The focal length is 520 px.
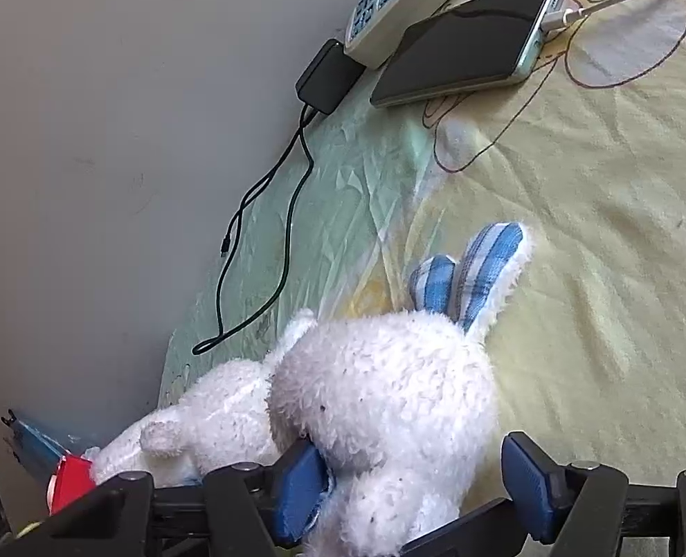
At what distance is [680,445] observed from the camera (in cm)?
10.7

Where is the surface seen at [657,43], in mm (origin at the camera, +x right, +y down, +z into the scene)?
(120, -97, 161)

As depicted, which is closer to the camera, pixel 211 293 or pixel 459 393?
pixel 459 393

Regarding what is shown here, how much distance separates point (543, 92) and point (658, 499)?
7.60 inches

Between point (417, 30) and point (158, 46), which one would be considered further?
point (158, 46)

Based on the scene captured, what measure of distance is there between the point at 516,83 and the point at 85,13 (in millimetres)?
476

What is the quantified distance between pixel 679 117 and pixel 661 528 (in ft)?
0.450

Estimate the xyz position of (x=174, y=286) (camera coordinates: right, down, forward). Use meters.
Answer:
(-0.251, 0.008, 0.741)

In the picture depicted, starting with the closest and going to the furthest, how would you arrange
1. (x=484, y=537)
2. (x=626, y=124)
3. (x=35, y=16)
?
(x=484, y=537), (x=626, y=124), (x=35, y=16)

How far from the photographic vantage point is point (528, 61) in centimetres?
22.6

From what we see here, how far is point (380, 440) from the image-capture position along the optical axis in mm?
119

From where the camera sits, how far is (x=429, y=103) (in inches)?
12.35

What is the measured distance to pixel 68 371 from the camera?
87.3 cm

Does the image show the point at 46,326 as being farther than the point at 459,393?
Yes

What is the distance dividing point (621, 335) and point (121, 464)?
25.3cm

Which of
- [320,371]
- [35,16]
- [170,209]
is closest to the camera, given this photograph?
[320,371]

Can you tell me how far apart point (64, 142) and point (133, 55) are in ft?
0.502

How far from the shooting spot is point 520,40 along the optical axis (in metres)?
0.230

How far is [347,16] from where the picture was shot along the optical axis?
1.604 feet

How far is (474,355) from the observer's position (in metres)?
0.129

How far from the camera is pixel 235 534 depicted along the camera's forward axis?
70mm

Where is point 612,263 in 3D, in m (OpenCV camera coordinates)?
(0.086, -0.006, 0.150)

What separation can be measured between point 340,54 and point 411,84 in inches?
6.73
